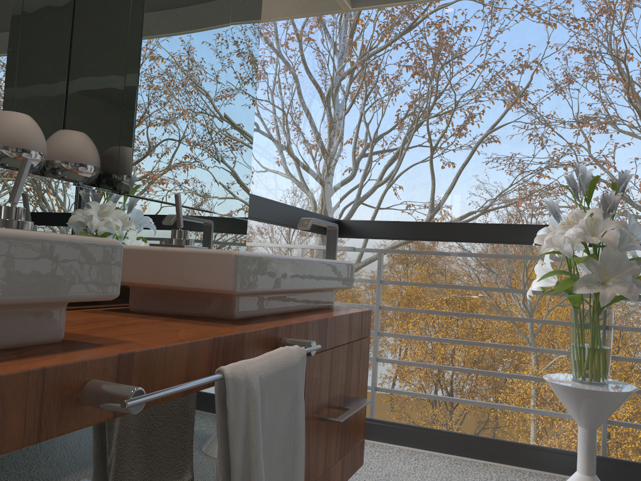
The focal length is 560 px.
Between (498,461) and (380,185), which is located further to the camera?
(380,185)

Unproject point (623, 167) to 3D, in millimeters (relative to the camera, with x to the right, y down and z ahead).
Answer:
(2215, -492, 4053)

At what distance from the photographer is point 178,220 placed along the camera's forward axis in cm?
120

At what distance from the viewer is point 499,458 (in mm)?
2496

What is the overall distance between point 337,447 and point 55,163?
1012 millimetres

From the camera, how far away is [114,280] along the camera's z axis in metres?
0.79

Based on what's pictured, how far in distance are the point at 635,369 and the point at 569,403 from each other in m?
33.0

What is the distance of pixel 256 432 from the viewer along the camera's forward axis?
2.80ft

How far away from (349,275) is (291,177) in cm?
1422

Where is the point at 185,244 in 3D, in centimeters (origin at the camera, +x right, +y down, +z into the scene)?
(-29, 2, 119)

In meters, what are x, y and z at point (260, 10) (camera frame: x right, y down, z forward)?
(-0.22, -0.80, 1.98)

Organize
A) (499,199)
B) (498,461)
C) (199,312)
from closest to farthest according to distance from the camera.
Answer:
(199,312) → (498,461) → (499,199)

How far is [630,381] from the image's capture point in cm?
2979

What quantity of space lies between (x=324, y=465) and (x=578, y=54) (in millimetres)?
4200

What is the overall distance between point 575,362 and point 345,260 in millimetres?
3426

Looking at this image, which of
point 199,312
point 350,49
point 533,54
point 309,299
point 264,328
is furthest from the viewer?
point 350,49

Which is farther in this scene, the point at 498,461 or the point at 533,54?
the point at 533,54

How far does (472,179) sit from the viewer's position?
4.77 meters

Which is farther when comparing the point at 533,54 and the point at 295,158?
the point at 295,158

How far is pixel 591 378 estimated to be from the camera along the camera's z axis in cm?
193

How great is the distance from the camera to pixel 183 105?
1.55 metres

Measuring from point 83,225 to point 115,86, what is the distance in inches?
15.3

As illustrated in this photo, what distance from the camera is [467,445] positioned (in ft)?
8.37
